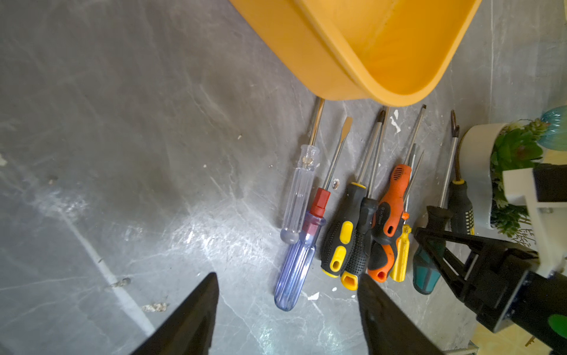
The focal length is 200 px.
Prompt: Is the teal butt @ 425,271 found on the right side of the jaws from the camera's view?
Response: Yep.

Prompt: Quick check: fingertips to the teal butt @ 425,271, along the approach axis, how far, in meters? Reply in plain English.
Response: Depth-wise, along the approach, the teal butt @ 425,271 lies in front of the fingers by 0.115 m.

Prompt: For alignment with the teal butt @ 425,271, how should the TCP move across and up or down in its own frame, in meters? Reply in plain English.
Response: The alignment correction needed for the teal butt @ 425,271 in the end effector's frame is 0.184 m right and 0.137 m down.

